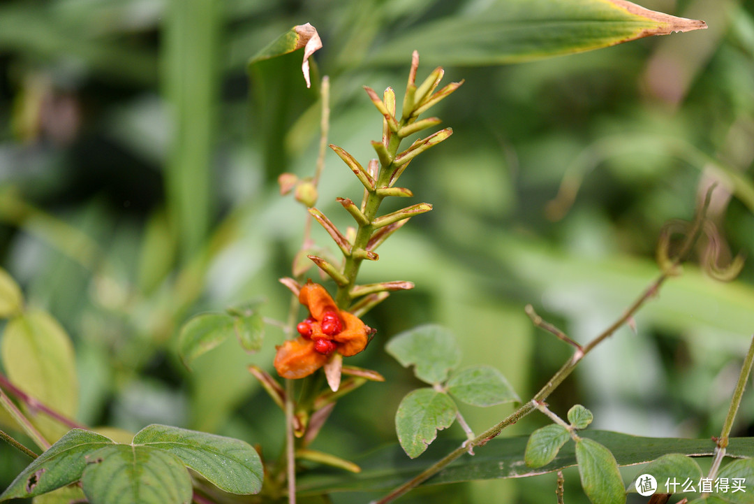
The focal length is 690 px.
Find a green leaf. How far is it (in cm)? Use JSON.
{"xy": [209, 456], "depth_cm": 24.8}
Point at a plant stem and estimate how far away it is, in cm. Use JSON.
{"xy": [369, 217], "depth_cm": 24.0}
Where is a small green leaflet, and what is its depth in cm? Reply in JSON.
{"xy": [426, 351], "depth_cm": 29.5}
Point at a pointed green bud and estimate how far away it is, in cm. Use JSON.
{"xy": [422, 145], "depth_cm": 23.8}
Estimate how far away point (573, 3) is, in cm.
34.9
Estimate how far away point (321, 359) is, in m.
0.257
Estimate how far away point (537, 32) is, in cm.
37.5
